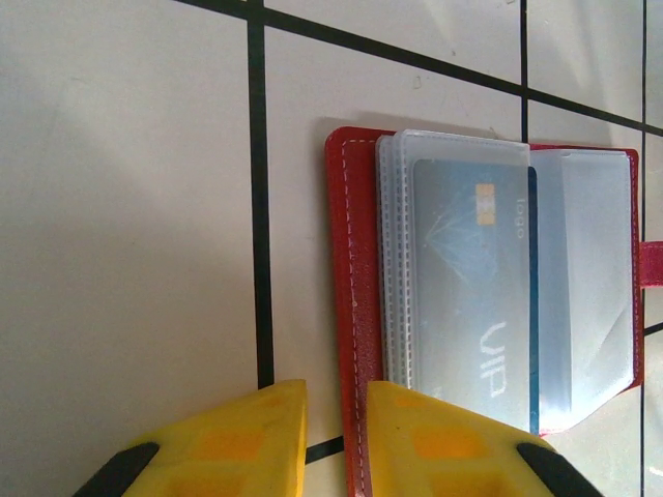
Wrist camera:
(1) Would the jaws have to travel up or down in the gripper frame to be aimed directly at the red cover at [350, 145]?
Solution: up
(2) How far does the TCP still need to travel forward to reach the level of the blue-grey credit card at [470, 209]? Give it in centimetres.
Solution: 2.9
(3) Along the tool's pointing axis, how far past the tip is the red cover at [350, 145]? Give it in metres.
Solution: 0.025
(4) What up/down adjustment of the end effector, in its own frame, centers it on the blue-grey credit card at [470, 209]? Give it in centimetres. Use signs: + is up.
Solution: 3.5
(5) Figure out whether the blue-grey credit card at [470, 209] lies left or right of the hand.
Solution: right
